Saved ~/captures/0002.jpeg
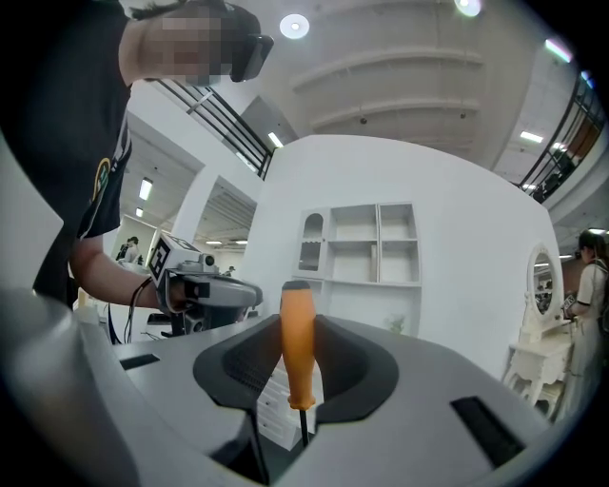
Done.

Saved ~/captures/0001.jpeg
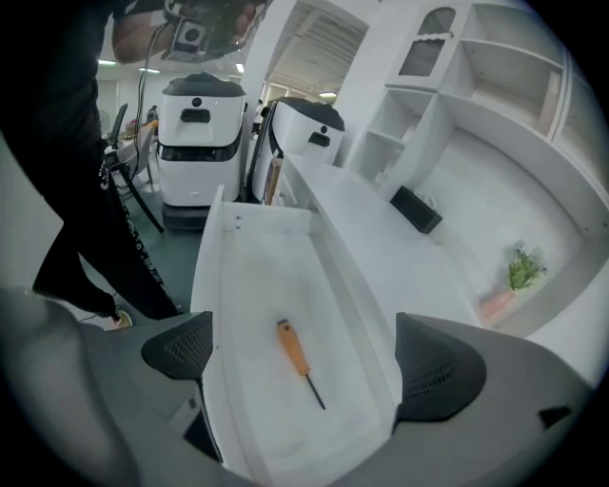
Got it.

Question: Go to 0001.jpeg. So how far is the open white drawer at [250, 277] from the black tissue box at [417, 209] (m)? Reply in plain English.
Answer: Straight-line distance, the open white drawer at [250, 277] to the black tissue box at [417, 209]: 0.68 metres.

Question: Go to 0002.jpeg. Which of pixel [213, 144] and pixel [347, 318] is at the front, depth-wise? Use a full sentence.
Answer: Looking at pixel [213, 144] and pixel [347, 318], the camera sits closer to pixel [347, 318].

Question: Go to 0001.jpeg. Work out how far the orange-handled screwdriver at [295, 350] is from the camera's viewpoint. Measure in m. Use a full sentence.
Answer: Seen from the camera, the orange-handled screwdriver at [295, 350] lies at a depth of 0.21 metres.

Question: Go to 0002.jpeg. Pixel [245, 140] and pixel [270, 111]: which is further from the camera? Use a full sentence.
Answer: Between pixel [270, 111] and pixel [245, 140], the one that lies farther from the camera is pixel [270, 111].

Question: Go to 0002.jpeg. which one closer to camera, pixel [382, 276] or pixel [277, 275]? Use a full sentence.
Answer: Between pixel [382, 276] and pixel [277, 275], the lens is nearest to pixel [382, 276].

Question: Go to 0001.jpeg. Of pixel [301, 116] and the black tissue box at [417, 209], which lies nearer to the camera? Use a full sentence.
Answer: Between pixel [301, 116] and the black tissue box at [417, 209], the one that comes first in depth is the black tissue box at [417, 209].

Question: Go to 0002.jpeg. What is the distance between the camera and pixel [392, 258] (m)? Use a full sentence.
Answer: From the lens, pixel [392, 258] is about 1.19 metres away.

